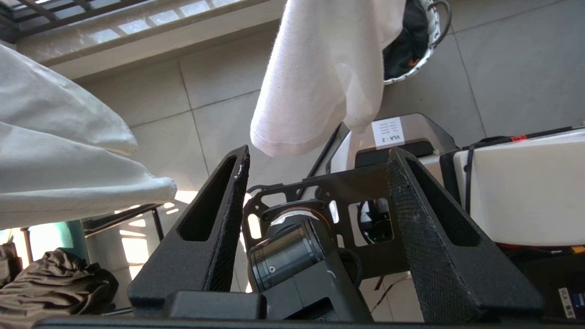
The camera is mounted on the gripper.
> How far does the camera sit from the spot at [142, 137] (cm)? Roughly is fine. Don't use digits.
one hundred thirty centimetres
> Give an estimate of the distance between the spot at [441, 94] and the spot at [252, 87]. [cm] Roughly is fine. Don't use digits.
eighty-two centimetres
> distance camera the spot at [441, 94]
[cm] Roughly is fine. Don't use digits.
one hundred twenty-seven centimetres
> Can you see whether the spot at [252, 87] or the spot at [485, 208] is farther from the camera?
the spot at [252, 87]
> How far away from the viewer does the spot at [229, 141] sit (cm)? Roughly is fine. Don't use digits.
one hundred twenty-seven centimetres
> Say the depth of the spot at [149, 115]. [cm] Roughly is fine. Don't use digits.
one hundred thirty-one centimetres
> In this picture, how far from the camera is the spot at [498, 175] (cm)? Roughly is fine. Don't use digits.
thirty-eight centimetres
